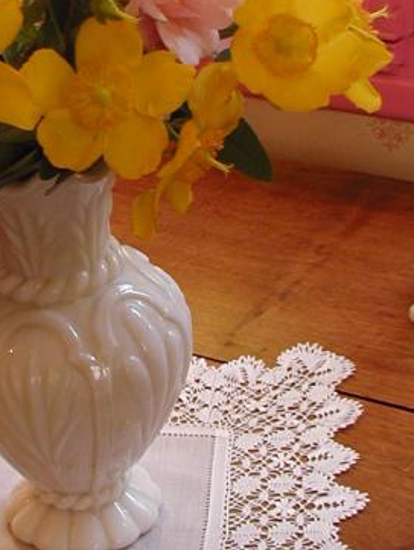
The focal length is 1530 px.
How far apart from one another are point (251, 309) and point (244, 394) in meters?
0.13

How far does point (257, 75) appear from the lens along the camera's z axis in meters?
0.76

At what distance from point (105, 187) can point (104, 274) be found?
0.06 metres

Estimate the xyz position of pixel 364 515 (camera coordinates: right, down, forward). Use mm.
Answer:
(101, 155, 1005)

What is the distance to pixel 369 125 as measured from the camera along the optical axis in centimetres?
150

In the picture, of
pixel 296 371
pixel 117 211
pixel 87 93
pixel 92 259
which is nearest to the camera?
pixel 87 93

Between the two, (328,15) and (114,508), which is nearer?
(328,15)

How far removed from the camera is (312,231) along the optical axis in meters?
1.37

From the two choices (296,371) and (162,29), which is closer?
(162,29)

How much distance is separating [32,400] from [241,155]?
0.19 m

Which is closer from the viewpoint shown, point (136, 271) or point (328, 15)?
point (328, 15)

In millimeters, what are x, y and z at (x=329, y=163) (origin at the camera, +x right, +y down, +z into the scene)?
(122, -112, 1541)

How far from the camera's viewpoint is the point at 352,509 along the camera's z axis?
1006 millimetres

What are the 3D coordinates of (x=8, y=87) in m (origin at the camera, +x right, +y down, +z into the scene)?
(-0.09, -0.09, 0.72)

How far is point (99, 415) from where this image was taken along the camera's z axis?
2.90ft

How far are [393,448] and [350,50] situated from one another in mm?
389

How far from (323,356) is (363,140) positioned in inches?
15.3

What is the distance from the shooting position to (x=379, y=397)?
1128mm

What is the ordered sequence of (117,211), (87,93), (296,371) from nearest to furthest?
(87,93) < (296,371) < (117,211)

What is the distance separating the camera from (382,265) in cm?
131

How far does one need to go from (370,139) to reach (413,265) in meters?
0.23

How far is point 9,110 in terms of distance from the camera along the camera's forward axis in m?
0.72

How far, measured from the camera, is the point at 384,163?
4.92 ft
